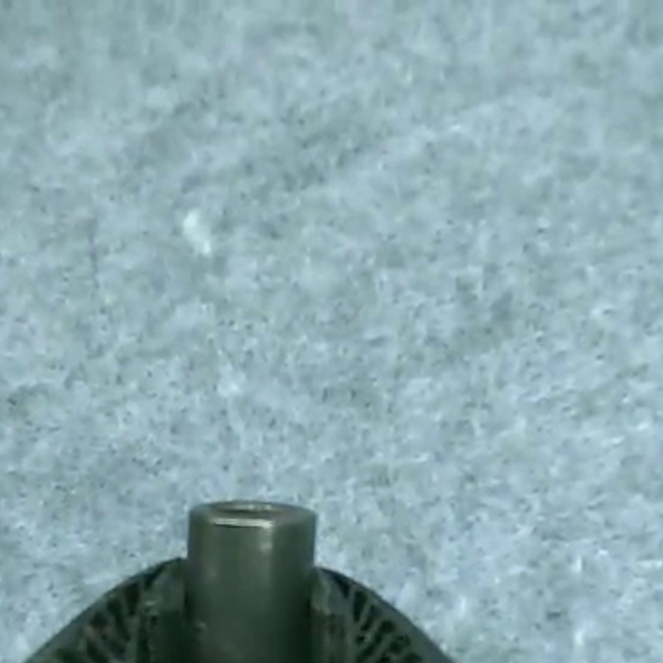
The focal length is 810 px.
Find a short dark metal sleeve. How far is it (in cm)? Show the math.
Location: (247, 548)
Opposite edges: (190, 635), (309, 639)
Size in pixels = √((309 - 190)² + (639 - 635)²) = 119 px
Real size ≈ 1.7 cm
Distance from the camera = focal length · real size / size in pixels = 810 · 1.7 / 119 = 11.6 cm
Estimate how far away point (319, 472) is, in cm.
15.7
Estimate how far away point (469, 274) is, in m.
0.156
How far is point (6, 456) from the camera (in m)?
0.163
